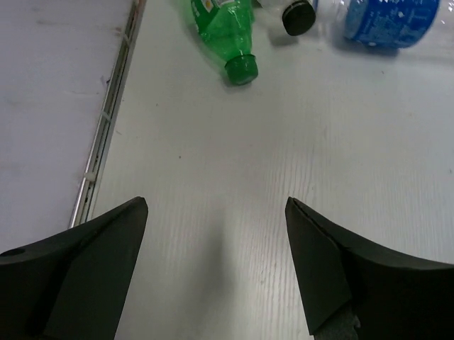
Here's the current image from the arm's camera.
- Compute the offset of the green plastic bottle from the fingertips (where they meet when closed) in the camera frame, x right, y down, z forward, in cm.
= (0.2, -16.4, 11.5)
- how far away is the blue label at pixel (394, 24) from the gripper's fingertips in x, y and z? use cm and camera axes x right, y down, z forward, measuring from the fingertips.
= (17.5, -16.7, 12.6)
